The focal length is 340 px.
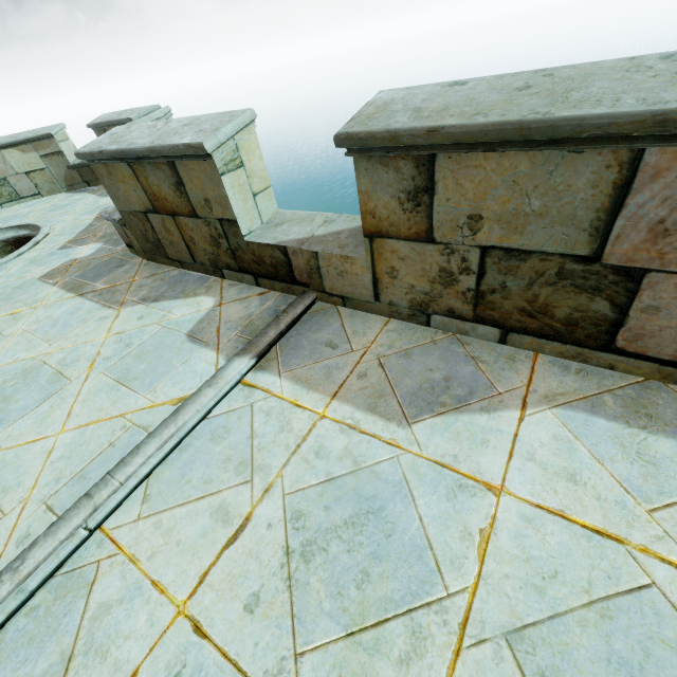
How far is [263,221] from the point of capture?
354 centimetres

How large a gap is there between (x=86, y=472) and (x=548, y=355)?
3293 mm

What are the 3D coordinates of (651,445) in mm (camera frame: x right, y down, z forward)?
(1669, 573, 1808)

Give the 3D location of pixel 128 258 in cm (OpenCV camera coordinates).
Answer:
(-317, -121, 512)

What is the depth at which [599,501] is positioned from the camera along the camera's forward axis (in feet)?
5.43

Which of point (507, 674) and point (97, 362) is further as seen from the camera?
point (97, 362)

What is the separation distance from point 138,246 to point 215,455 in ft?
12.8

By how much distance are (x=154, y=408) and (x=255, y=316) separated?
3.98 feet

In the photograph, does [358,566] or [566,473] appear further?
[566,473]

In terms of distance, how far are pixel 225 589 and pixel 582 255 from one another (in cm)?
254

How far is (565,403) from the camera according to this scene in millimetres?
2078

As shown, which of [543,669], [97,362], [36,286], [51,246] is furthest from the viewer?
[51,246]

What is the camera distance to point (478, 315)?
2477 millimetres

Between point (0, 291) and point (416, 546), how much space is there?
21.6ft

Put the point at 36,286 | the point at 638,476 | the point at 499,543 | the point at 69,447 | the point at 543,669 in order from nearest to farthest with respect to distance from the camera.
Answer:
the point at 543,669 < the point at 499,543 < the point at 638,476 < the point at 69,447 < the point at 36,286

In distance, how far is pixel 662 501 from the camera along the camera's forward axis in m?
1.61

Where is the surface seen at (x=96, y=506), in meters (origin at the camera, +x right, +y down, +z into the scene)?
(-1.43, 0.99, 2.00)

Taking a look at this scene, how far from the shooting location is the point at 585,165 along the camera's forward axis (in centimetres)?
162

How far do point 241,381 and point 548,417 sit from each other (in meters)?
2.15

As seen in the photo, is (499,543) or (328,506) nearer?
(499,543)

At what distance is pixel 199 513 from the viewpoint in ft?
6.43

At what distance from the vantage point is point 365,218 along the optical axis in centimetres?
247

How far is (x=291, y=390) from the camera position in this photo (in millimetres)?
2547
